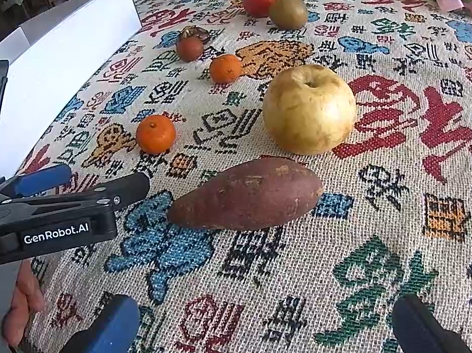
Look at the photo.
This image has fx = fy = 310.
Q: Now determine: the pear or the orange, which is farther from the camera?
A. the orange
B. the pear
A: A
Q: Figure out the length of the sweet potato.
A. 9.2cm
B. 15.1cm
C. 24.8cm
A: A
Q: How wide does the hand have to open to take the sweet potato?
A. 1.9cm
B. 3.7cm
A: B
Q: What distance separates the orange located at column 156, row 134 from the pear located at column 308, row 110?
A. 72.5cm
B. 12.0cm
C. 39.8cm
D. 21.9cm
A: B
